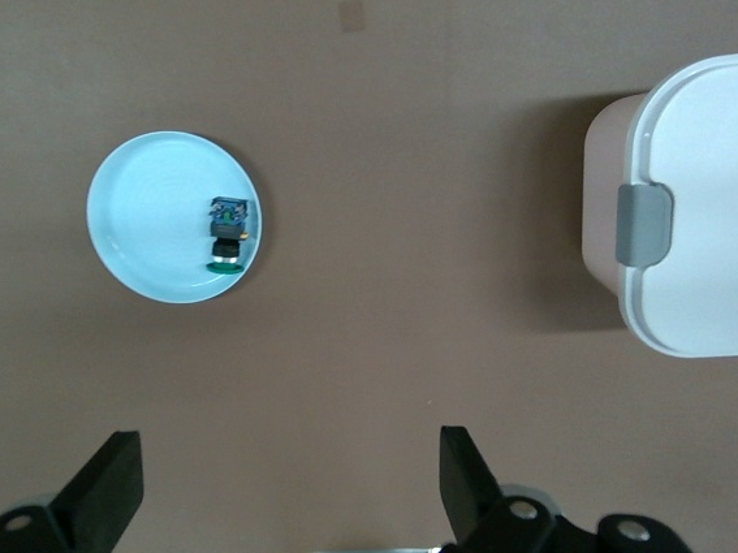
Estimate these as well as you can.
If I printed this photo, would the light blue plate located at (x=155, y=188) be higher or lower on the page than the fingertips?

higher

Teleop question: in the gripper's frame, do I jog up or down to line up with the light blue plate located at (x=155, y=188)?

up

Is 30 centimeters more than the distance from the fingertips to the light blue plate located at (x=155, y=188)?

nope

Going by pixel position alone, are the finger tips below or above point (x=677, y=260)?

below

